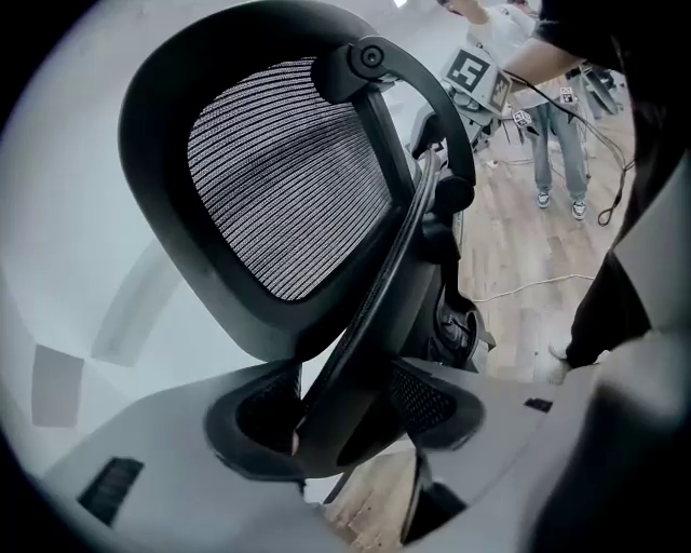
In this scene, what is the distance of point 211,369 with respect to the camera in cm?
56.5

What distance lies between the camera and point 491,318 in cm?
84.2

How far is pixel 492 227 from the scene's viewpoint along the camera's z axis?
1.095 meters

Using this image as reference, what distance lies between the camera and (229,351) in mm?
637

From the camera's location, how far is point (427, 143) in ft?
0.745

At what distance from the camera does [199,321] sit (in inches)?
22.74
